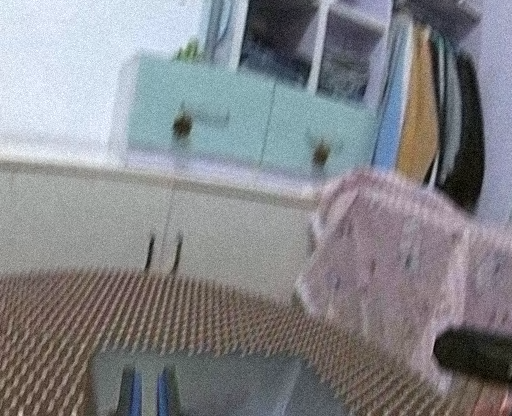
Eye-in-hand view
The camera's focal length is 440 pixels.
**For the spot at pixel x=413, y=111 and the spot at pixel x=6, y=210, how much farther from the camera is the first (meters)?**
About 0.407 meters further away.

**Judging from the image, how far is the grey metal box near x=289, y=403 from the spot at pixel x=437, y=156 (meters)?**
About 1.243 meters apart.

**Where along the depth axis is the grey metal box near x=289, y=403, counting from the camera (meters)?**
It's about 0.280 meters away.

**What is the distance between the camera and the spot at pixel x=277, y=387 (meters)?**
That's 0.282 meters.

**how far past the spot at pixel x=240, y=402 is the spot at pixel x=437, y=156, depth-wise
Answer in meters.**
The gap is 1.068 meters.

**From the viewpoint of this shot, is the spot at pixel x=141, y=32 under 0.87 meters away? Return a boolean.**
False

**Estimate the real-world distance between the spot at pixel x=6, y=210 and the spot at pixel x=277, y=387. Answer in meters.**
Best guess: 0.831 meters.

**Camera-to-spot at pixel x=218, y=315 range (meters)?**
About 0.469 meters.

